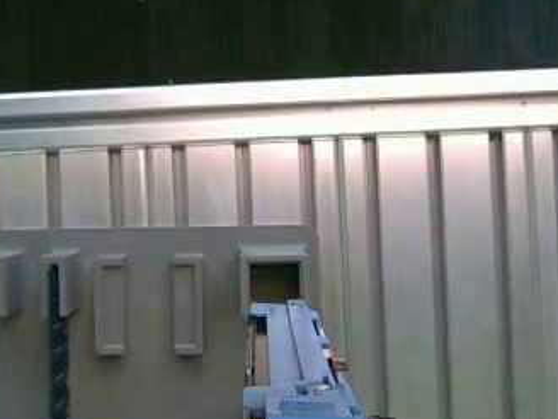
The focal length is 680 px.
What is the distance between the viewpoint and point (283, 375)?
182mm

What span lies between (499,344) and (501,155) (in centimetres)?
11.8

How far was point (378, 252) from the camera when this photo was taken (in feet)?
1.39

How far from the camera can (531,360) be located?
1.409 ft

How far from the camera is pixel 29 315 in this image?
1.342ft

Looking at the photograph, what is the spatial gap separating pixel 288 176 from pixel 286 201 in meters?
0.02

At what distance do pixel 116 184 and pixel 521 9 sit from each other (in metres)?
1.05

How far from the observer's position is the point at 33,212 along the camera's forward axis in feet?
1.36

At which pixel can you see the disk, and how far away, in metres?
(300, 402), 0.147 metres

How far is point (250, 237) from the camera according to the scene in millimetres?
411

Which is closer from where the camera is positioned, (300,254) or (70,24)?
(300,254)

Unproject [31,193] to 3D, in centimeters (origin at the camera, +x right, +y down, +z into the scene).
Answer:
(-15.5, -1.0, 41.5)

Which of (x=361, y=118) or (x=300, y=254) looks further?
(x=361, y=118)

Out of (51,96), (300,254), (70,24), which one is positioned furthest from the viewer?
(70,24)

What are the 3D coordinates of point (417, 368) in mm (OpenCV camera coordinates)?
(86, 99, 428)

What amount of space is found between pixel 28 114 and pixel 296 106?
0.551ft

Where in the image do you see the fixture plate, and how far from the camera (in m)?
(147,411), 0.414 m

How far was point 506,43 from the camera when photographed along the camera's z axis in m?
1.24

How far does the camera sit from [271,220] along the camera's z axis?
420 millimetres
